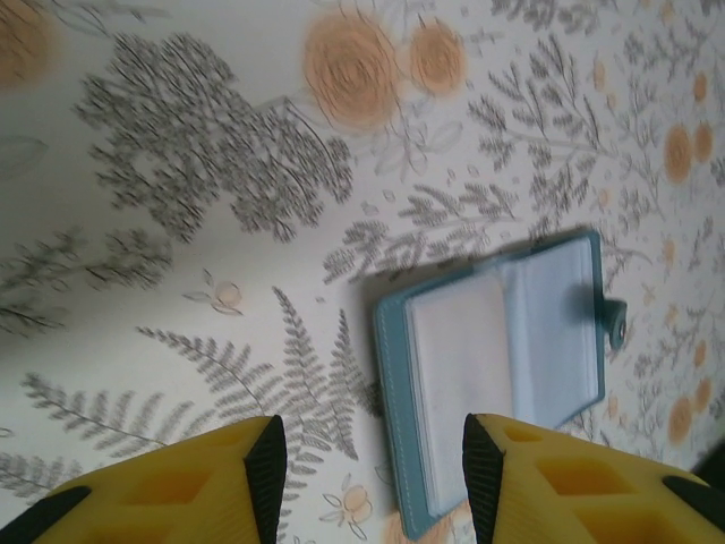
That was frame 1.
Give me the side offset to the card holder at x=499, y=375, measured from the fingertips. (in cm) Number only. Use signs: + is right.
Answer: +6.0
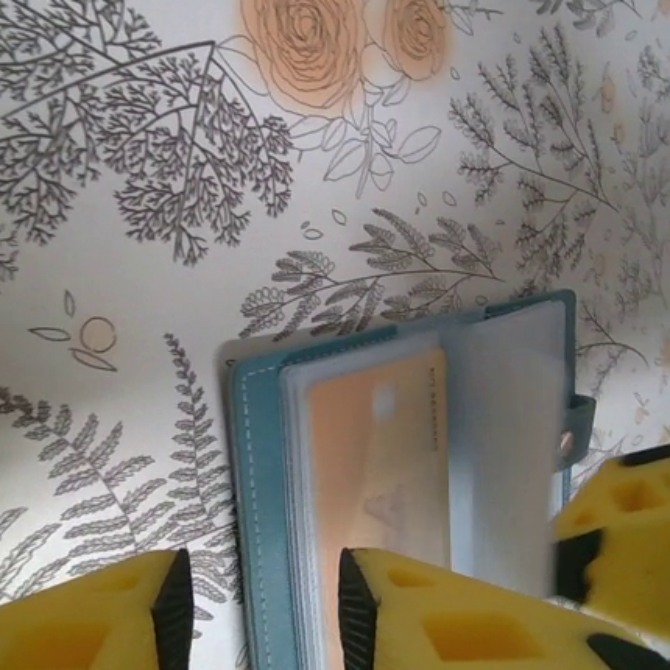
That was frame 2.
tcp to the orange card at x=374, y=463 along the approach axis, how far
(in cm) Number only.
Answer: 6.3
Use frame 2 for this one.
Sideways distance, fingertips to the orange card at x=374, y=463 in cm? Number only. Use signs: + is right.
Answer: +3.0
